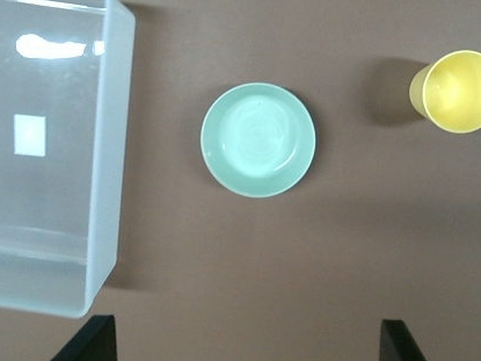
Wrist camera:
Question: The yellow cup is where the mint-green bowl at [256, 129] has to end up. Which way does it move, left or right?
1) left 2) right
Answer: 2

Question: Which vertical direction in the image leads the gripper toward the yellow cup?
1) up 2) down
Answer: 1

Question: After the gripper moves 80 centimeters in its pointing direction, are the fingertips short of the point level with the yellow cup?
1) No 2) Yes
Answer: 1

